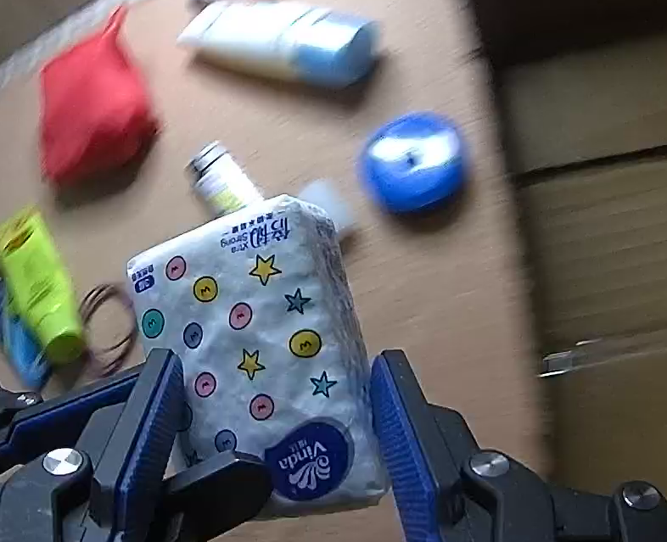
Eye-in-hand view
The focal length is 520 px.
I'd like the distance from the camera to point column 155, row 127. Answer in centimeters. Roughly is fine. The depth is 32 centimetres.
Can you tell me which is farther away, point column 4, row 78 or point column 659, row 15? I'd go with point column 4, row 78.
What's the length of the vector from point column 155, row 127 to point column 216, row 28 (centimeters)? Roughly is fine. About 8 centimetres apart.
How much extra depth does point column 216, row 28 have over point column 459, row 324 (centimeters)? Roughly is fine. The gap is 8 centimetres.
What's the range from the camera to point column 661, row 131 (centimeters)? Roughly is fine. It's 20 centimetres away.
